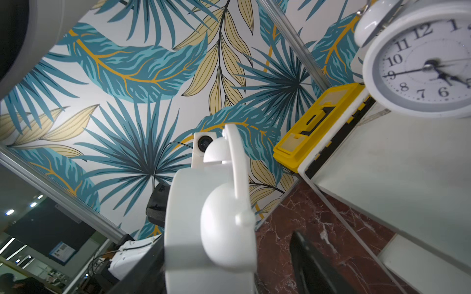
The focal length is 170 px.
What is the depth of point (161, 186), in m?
0.296
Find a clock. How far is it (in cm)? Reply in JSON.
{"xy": [417, 57], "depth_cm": 12.5}
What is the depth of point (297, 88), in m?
0.730
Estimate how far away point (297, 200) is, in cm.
63.6
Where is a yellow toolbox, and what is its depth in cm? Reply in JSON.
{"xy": [314, 124], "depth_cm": 57.6}
